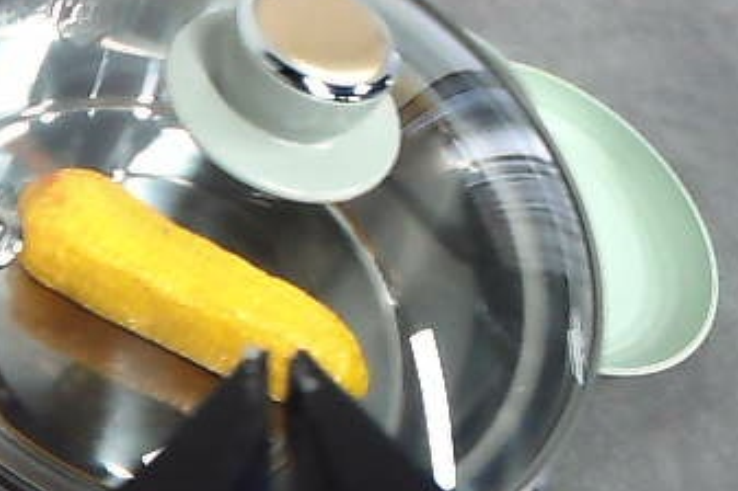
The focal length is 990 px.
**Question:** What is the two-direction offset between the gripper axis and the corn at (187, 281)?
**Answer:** It's 31 millimeters to the left and 74 millimeters down.

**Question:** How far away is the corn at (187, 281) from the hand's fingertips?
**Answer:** 206 millimeters in a straight line.

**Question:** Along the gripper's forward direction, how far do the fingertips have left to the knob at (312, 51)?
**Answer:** The knob at (312, 51) is 142 millimeters ahead.

